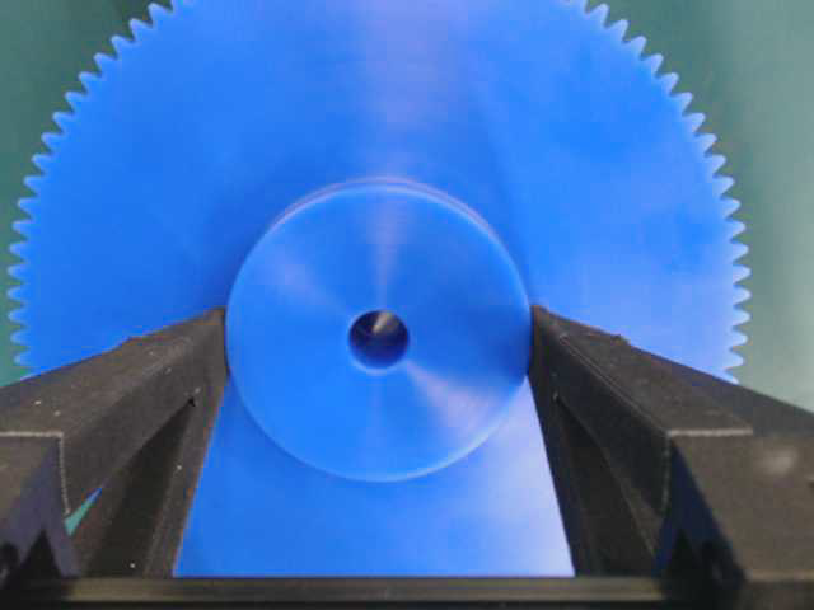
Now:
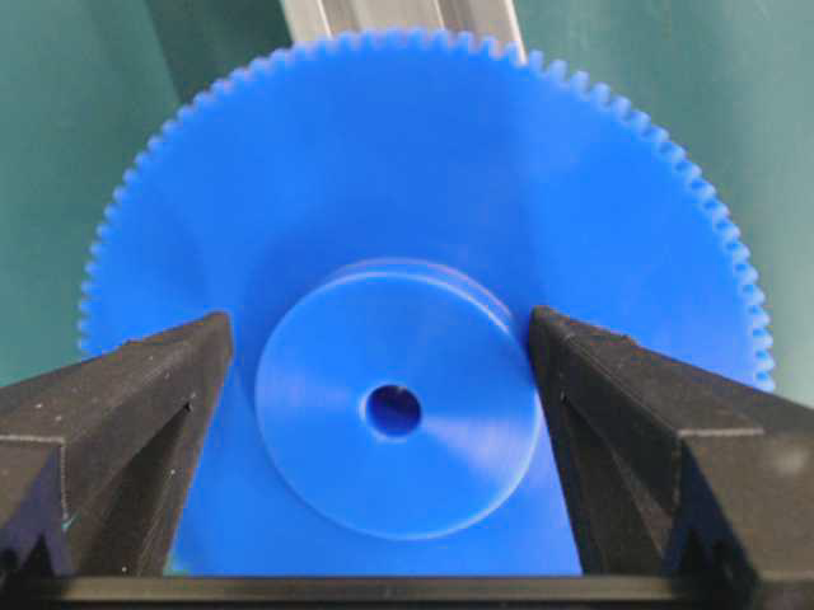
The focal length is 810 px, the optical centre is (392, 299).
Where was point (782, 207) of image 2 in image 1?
[775, 129]
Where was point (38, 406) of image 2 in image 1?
on the gripper
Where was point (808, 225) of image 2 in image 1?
[803, 146]
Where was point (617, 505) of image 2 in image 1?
on the gripper
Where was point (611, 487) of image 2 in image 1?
on the gripper
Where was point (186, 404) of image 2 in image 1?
on the gripper
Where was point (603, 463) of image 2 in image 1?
on the gripper
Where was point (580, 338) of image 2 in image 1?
on the gripper
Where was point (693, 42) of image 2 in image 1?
out of view
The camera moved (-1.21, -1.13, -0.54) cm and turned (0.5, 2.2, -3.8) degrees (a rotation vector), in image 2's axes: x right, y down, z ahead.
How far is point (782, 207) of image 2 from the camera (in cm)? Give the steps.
Match in image 1: (775, 129)
Lens distortion: small
Without the rotation = (775, 129) rotated by (-0.5, -2.2, 3.8) degrees = (747, 163)
Disparity in y = 163 - 207 = -44 px
Pixels from centre = 163 - 299 = -136 px
Depth = (focal length · move down - pixels from centre · move ahead) / disparity = (810 · (-1.13) - (-136) · (-0.54)) / (-44) = (-915.3 - 73.44) / (-44) = -988.74 / (-44) = 22.5 cm
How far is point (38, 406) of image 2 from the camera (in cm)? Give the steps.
Match in image 1: it moves with the camera, so can't triangulate
Depth by eye ≈ 10.8 cm
